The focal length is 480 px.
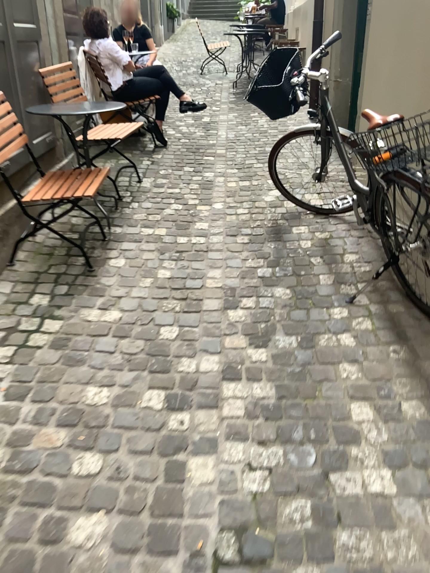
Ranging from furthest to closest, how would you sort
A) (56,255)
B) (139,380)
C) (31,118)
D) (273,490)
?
(31,118)
(56,255)
(139,380)
(273,490)

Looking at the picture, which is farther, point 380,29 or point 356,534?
point 380,29

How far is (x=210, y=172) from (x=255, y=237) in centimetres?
127

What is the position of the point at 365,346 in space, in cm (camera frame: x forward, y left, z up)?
(213, -67, -30)

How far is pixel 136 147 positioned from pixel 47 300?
260cm

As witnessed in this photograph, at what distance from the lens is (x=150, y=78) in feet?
15.0

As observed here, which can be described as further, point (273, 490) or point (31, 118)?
point (31, 118)

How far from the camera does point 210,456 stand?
168 centimetres

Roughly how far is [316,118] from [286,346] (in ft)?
4.48

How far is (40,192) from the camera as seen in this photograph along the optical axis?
8.56 ft

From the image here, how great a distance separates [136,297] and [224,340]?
0.57 m

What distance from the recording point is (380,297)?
95.4 inches

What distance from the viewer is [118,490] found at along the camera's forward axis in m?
1.56

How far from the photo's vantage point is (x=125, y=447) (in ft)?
5.57

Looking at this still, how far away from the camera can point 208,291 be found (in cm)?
257

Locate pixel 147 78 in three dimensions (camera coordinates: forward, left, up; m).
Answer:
(4.56, 0.63, 1.92)

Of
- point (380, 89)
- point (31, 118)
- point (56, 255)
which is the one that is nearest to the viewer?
point (56, 255)

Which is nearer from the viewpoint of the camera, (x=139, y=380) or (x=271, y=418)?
(x=271, y=418)

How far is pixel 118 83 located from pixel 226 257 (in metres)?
2.41

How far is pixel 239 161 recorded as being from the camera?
14.4ft

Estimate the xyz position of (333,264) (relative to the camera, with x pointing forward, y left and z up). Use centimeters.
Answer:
(273, -68, 9)

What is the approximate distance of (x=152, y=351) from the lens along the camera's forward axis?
2148 millimetres

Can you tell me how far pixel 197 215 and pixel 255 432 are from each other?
194cm
